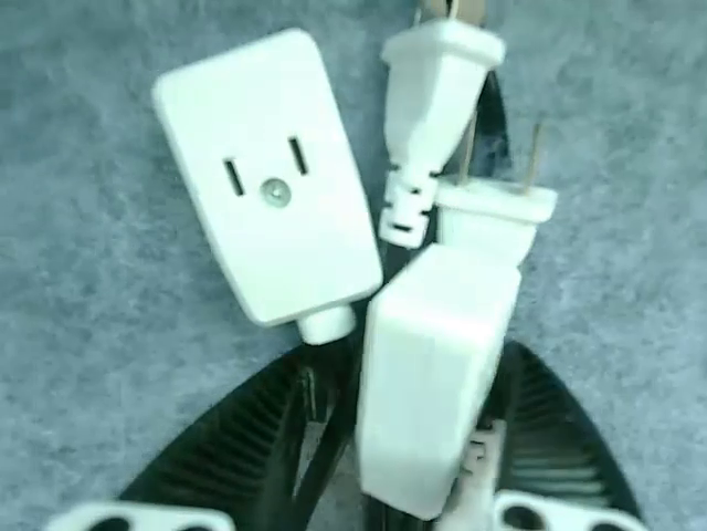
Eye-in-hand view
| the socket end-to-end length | 0.055 meters |
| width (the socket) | 0.029 meters |
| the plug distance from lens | 0.080 meters |
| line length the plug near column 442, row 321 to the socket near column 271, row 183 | 0.038 meters |
